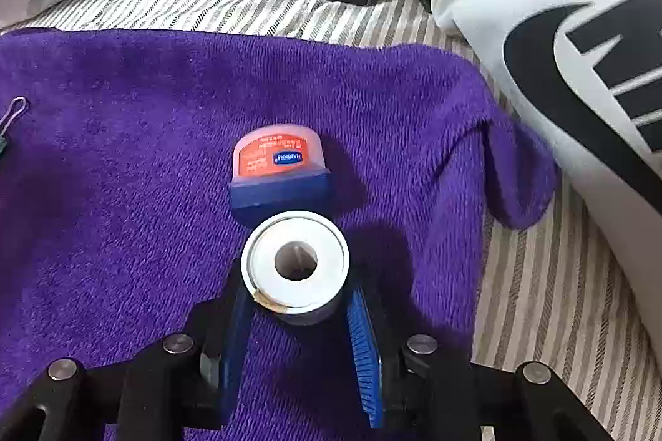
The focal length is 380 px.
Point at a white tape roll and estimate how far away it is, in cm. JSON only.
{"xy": [297, 260], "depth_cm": 11.4}
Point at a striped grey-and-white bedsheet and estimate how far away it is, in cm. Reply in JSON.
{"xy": [557, 302], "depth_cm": 12.0}
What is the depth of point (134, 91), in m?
0.172
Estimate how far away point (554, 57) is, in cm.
10.8
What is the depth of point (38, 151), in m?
0.171
